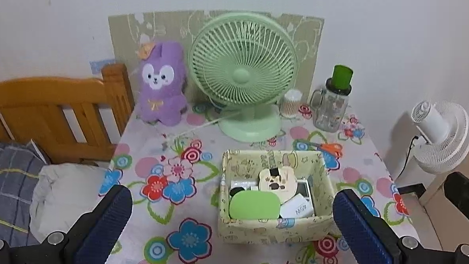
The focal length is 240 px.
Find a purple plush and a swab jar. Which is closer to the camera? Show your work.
Purple plush: pixel (160, 82), depth ≈ 59.8 cm
Swab jar: pixel (290, 103), depth ≈ 66.5 cm
Compare the depths: 59.8 < 66.5
Closer: purple plush
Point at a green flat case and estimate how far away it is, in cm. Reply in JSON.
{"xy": [253, 204], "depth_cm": 41.9}
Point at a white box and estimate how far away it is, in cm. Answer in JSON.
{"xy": [297, 208], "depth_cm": 39.9}
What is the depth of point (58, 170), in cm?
58.4
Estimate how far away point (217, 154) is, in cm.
57.9
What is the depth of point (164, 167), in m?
0.538
